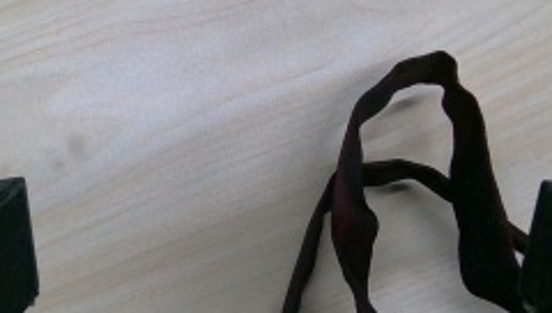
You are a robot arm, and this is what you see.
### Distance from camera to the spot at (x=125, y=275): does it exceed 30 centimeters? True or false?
false

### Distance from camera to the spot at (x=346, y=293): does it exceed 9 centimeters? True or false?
true

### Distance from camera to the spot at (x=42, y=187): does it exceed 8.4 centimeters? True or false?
true

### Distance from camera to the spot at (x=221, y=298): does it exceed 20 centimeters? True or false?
false

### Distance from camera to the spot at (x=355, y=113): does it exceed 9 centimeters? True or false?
true

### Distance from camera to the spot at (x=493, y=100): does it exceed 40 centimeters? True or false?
false

